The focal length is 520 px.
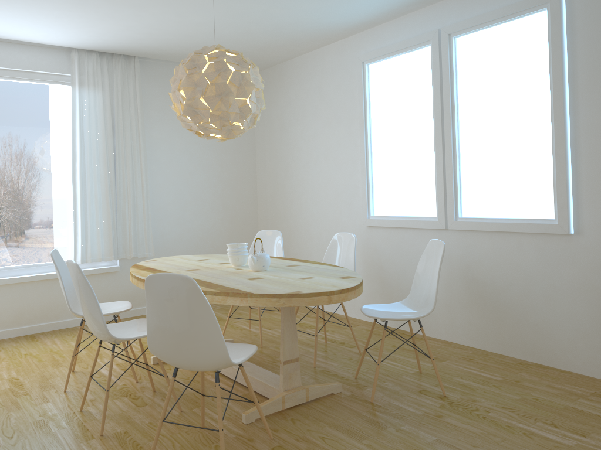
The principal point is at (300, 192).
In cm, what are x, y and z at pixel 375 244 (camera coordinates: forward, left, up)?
(476, -69, -48)

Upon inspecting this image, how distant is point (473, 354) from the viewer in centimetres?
380

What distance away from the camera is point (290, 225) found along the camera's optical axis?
229 inches

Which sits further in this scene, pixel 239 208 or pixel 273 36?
pixel 239 208

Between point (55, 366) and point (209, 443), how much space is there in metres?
1.88

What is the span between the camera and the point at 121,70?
5319mm

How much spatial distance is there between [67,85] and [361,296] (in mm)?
3547

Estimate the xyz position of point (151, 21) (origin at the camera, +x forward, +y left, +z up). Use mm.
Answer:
(4341, 1248, 1430)

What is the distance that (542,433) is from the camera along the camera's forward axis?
100 inches

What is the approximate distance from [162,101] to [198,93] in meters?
2.64

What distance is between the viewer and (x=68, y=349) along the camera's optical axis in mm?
4277

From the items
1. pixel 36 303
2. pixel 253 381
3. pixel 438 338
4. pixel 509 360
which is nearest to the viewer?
pixel 253 381

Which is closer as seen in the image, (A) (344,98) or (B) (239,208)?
(A) (344,98)

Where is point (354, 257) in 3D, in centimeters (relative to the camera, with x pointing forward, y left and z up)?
(392, -40, -49)

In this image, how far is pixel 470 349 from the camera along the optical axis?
3.91 meters

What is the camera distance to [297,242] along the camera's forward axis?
5.71 m

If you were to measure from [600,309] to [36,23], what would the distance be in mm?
4683

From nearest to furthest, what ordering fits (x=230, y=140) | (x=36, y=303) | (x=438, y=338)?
(x=438, y=338) < (x=36, y=303) < (x=230, y=140)

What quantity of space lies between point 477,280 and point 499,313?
11.0 inches

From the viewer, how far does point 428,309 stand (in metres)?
3.12

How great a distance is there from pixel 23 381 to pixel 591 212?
390 centimetres

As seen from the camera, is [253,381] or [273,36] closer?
[253,381]

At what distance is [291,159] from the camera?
227 inches
